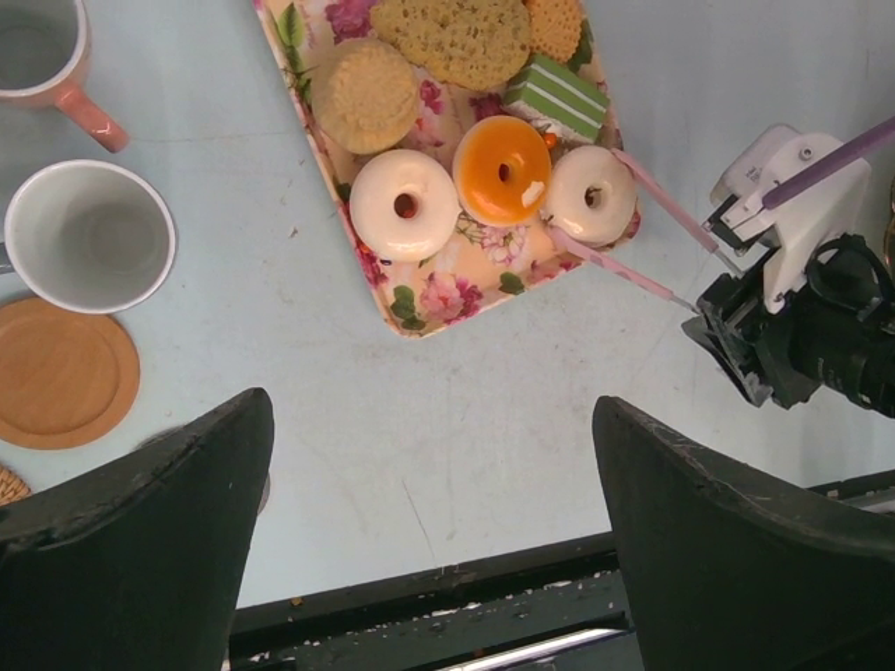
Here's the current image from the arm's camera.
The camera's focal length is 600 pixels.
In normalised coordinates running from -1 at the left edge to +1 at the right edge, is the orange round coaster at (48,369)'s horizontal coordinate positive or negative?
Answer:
negative
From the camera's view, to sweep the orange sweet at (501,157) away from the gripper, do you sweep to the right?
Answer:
yes
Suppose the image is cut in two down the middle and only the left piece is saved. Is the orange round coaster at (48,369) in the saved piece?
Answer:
yes
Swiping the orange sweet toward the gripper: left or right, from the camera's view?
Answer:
left
